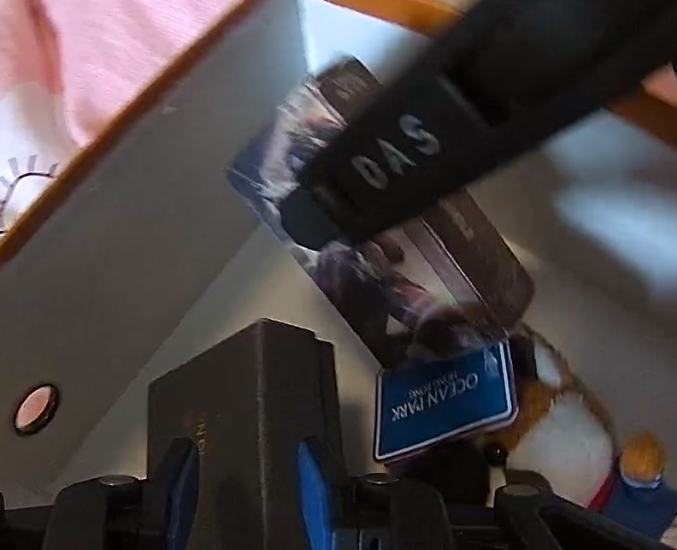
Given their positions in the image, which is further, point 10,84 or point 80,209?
point 10,84

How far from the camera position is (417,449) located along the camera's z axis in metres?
0.194

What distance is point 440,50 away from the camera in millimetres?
75

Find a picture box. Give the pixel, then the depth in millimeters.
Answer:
(420,278), 183 millimeters

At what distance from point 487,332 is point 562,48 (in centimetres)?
12.7

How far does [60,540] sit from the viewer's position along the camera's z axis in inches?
3.01

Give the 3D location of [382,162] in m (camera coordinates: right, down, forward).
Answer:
(0.007, -0.017, 0.098)

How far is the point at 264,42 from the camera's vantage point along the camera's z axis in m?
0.230

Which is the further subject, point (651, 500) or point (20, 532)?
point (651, 500)

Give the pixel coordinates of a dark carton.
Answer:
[250,406]

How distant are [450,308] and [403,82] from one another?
11.1 cm

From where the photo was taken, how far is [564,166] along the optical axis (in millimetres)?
230

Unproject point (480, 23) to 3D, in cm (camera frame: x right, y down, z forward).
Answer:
(1.7, -2.9, 6.9)

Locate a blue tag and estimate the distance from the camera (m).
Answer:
(446,406), 0.194 m

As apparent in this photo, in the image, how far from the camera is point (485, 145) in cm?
8.2

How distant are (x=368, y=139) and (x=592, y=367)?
0.202m

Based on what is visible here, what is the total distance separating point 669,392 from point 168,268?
220 millimetres

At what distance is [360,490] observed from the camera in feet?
0.365

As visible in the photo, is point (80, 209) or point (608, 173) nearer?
point (80, 209)

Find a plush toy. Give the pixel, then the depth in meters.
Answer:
(566, 415), 0.182 meters

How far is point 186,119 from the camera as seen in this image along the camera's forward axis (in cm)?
21.2
